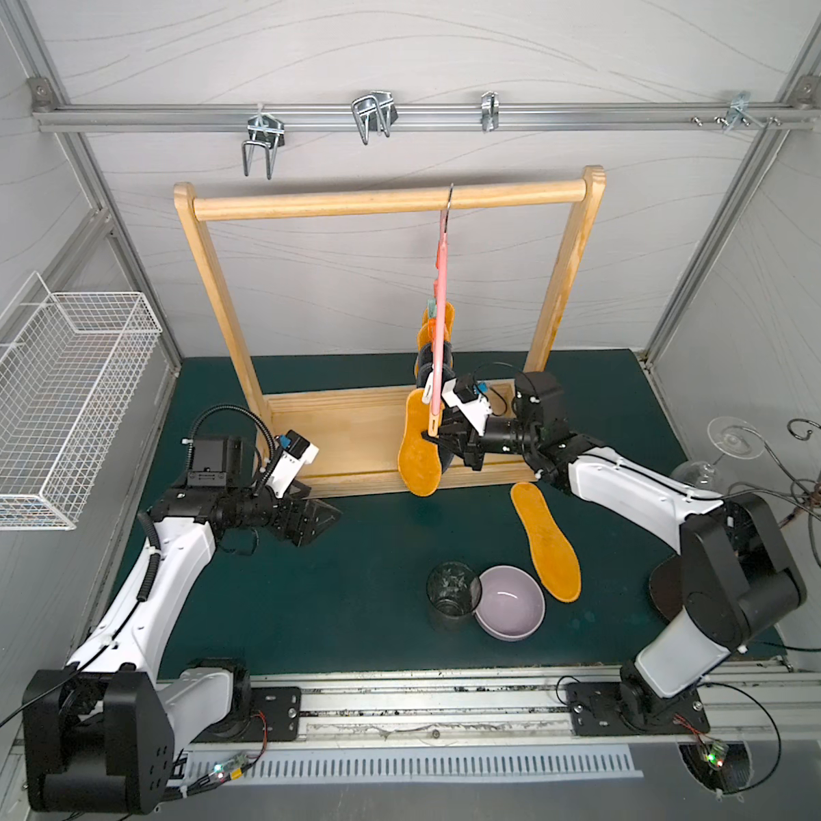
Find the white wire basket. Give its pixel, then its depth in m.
(69, 368), 0.776 m
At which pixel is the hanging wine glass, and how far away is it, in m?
(735, 437), 0.680 m
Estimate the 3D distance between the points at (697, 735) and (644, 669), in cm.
20.3
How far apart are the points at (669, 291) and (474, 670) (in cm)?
91.1
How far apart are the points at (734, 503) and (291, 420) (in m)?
0.823
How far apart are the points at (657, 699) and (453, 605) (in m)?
0.322
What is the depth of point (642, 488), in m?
0.564
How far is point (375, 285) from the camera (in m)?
1.114
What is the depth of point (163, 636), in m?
0.472
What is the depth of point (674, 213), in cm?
98.6
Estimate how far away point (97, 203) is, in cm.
92.3
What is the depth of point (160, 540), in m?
0.530
